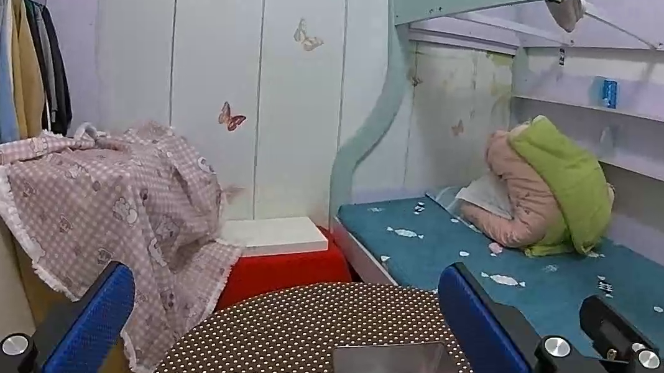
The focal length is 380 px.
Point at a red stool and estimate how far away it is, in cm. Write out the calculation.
Location: (267, 273)
Opposite edges: (228, 277), (342, 253)
Size in pixels = √((342 − 228)² + (277 − 253)²) = 116 px
Real size ≈ 48.8 cm
Depth = focal length × real size / size in pixels = 380 × 48.8 / 116 = 159.9 cm
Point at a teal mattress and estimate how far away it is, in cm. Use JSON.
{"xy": [411, 236], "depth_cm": 154.7}
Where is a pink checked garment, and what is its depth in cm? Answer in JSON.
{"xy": [135, 197], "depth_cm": 94.6}
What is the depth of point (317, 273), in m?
1.569
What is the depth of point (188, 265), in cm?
140.3
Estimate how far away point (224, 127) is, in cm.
171.6
